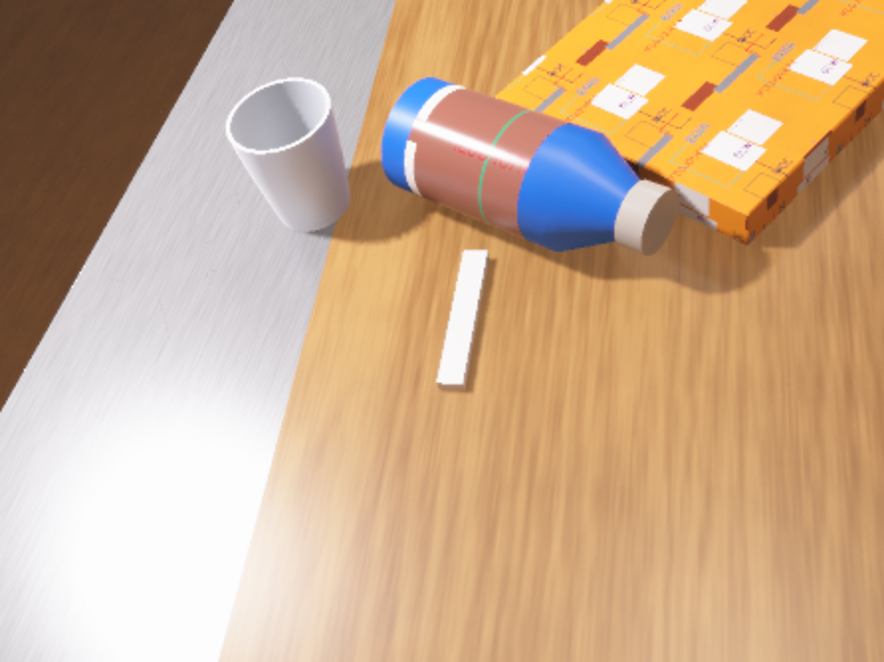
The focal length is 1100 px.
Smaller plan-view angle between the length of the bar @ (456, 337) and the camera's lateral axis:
80 degrees
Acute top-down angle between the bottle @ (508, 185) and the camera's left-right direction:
38 degrees
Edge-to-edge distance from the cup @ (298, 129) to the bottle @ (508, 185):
23 mm
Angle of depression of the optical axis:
50 degrees
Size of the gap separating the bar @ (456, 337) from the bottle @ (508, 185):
11 mm
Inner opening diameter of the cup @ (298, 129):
49 mm
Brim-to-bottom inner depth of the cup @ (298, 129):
59 mm
